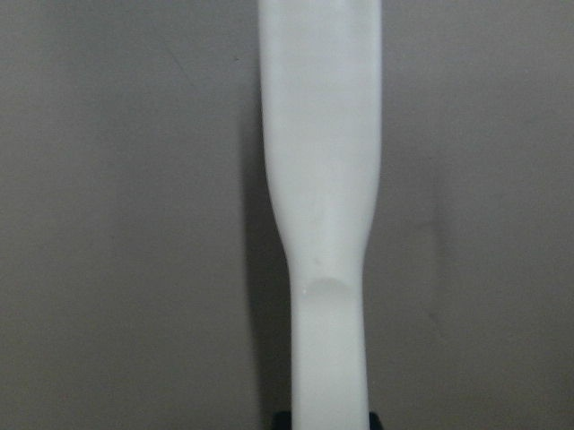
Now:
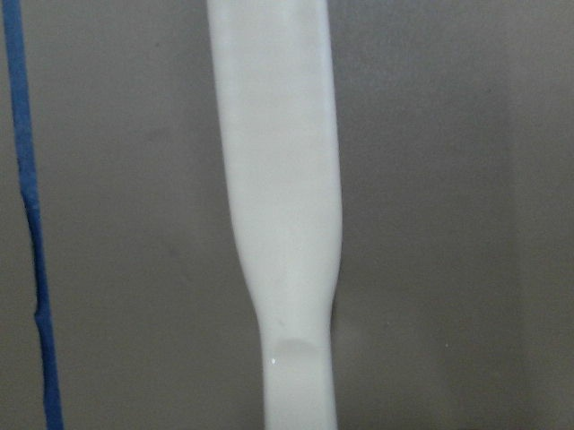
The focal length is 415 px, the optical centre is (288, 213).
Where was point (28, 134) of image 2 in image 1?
hidden
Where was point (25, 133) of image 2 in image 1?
hidden
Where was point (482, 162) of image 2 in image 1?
out of view
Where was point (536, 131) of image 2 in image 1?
out of view
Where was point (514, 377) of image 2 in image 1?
out of view
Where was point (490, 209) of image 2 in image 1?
out of view
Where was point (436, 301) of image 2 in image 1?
out of view
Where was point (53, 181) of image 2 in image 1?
hidden
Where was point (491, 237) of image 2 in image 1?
out of view
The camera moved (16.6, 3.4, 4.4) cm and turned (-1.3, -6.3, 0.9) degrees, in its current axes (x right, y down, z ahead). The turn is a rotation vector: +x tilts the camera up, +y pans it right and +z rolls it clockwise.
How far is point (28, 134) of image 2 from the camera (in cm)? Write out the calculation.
In image 1: hidden, so can't triangulate
Depth: about 20.8 cm
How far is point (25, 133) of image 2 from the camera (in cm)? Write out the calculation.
In image 1: hidden, so can't triangulate
Depth: about 20.8 cm
